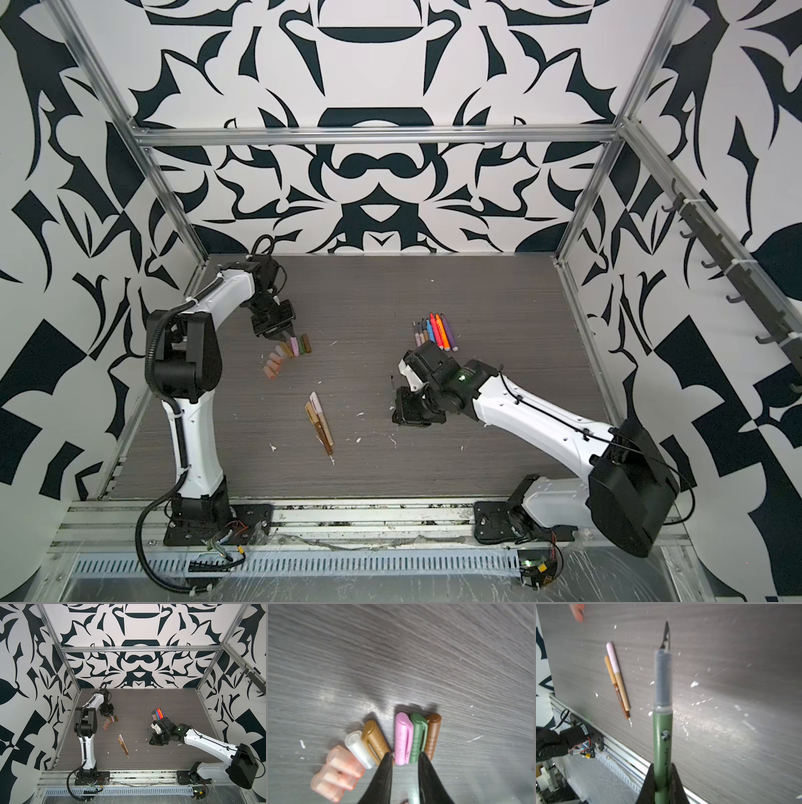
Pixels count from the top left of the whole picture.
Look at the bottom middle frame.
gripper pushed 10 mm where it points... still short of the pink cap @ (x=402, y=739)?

Yes.

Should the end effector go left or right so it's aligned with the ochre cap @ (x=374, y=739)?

Left, no doubt.

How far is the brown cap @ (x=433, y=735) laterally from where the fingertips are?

Looks like 29 mm to the right.

